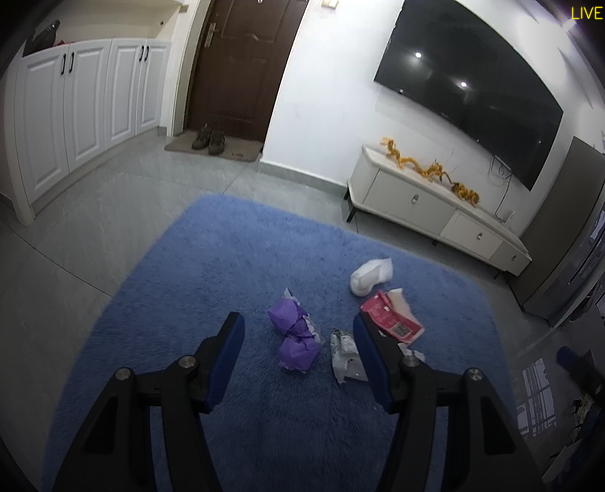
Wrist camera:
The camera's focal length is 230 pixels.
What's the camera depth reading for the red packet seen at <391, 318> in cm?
That's 24.1 cm.
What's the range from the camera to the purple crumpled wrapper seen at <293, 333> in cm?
19.4 cm from the camera.
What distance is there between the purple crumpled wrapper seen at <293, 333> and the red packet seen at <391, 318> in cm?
Looks like 11.9 cm.
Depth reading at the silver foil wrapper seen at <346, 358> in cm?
19.2 cm.
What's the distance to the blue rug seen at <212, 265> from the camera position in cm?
The camera is 25.2 cm from the blue rug seen at <212, 265>.
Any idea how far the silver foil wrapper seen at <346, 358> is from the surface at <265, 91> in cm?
I'd say 205.9 cm.
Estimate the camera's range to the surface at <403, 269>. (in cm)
Approximately 34.5 cm.
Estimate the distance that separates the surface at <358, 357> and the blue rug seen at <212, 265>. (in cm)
About 18.3 cm.
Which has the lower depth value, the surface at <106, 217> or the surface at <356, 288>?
The surface at <356, 288>, by the look of it.
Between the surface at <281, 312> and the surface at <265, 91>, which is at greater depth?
Farther: the surface at <265, 91>
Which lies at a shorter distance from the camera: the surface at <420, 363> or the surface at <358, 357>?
It looks like the surface at <420, 363> is nearer.
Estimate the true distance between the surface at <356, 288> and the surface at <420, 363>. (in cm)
19.1 cm or so.
